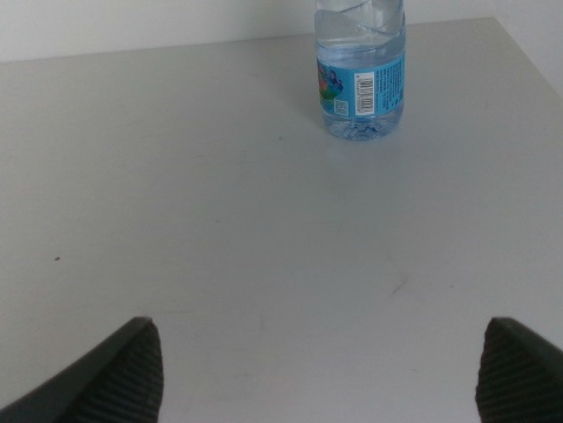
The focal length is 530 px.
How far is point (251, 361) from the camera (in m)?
0.270
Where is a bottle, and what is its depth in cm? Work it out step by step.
Position in the image: (360, 28)
Endpoints: (318, 69), (402, 69)
Span in the image = 402 - 318 = 84 px
True span ≈ 6.0 cm
Depth = focal length · true span / span in the image = 530 · 6.0 / 84 = 37.9 cm
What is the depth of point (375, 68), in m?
0.365
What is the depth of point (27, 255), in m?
0.353
